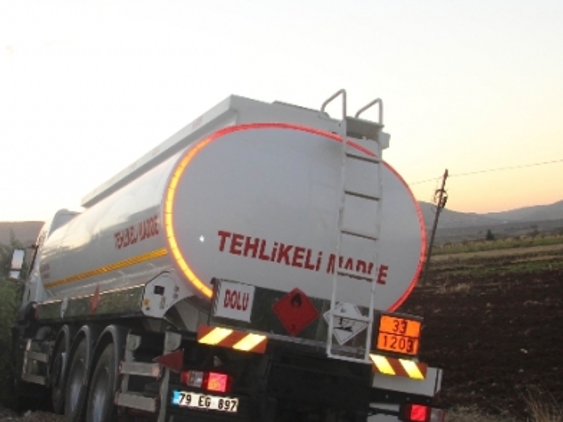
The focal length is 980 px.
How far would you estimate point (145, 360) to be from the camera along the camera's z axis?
8555 millimetres

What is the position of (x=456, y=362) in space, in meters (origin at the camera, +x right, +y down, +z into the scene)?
(3.07, 2.69, 17.67)

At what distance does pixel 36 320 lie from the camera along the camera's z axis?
545 inches

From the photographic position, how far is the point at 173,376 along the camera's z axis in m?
7.70

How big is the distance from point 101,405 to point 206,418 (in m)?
1.73

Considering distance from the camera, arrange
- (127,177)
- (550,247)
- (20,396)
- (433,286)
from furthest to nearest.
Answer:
(550,247)
(433,286)
(20,396)
(127,177)

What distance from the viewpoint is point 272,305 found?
26.1 ft

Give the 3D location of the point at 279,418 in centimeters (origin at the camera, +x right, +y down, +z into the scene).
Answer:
(-2, 182, 859)

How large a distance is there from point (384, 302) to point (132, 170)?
3378mm

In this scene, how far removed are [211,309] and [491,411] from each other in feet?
19.5

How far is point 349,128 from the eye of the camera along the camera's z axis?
337 inches

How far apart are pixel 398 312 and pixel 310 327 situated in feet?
2.87

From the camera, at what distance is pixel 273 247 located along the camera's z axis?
806 cm

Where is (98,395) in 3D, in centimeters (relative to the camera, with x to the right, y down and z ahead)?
(-175, 176, 924)

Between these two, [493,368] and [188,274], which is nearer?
[188,274]

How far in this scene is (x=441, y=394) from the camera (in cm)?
1412

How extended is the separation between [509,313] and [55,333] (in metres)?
17.1

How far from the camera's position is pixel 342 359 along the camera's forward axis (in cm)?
798

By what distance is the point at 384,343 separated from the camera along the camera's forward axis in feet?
26.7

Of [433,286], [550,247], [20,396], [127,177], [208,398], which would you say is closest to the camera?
[208,398]

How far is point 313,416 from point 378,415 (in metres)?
0.62

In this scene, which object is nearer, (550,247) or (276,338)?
(276,338)

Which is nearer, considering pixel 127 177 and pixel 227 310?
pixel 227 310
